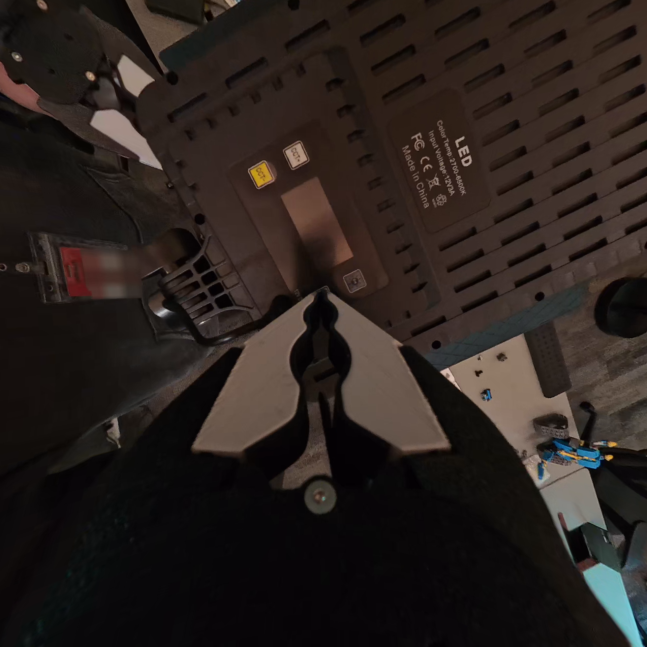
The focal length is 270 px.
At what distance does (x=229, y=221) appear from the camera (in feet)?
0.477

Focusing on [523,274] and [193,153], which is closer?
[193,153]

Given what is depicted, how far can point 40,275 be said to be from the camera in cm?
26.9

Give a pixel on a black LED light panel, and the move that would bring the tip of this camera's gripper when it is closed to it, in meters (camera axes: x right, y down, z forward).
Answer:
(455, 87), offset (0.070, -0.109, -0.010)

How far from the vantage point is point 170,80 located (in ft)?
0.467

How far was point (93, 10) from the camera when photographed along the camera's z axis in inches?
30.48

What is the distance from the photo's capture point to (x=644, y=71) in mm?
144

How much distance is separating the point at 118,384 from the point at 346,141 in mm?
374

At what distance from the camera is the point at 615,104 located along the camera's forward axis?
5.88 inches

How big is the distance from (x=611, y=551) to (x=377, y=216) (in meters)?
1.810

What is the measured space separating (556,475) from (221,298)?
1.467 meters

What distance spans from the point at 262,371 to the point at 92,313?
0.341 m

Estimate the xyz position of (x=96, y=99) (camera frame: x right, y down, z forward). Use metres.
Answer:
(-0.203, -0.200, 0.242)

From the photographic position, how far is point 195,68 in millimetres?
138

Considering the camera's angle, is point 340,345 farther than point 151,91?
No

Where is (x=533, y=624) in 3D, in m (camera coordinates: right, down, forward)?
(0.029, 0.042, 0.038)

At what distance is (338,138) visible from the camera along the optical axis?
0.137m
